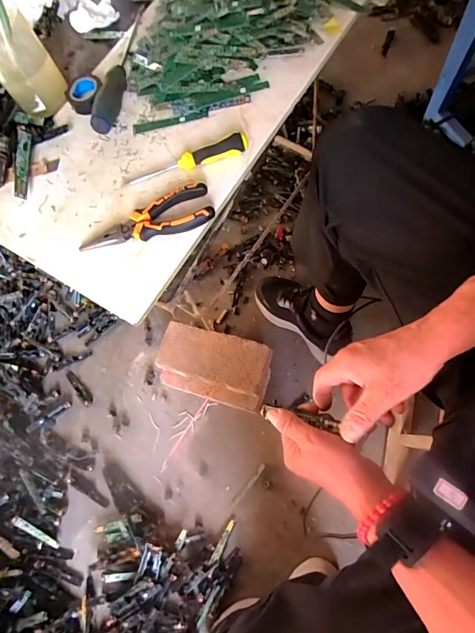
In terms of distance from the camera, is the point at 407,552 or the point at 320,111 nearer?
the point at 407,552

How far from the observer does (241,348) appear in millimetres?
746

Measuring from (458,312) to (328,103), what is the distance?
32.68 inches

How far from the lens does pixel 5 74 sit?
0.489 meters

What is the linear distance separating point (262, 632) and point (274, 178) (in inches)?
34.62

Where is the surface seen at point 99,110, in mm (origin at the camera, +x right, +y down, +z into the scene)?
(-169, -252, 481)

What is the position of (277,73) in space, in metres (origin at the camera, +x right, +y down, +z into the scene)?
(0.051, -0.307, 0.497)

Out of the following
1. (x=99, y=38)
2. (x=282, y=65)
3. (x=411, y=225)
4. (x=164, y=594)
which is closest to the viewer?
(x=411, y=225)

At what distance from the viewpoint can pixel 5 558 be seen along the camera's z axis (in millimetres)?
699

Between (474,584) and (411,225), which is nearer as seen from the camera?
(474,584)

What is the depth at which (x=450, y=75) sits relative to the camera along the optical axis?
69.4 centimetres

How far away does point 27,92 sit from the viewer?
0.509 meters

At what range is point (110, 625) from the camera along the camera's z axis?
65.3 centimetres

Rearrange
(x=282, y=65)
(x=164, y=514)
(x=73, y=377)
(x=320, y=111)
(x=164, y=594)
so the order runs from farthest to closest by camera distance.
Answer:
(x=320, y=111) > (x=73, y=377) > (x=164, y=514) > (x=164, y=594) > (x=282, y=65)

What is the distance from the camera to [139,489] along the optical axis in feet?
2.475

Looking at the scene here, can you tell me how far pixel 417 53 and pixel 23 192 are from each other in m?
0.942

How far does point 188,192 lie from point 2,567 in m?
0.766

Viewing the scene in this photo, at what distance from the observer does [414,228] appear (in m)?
0.391

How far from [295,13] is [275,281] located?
0.450 metres

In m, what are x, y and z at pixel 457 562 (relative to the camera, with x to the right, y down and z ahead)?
(0.169, 0.188, 0.277)

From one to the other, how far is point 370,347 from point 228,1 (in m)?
0.467

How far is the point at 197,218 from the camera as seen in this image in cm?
42.5
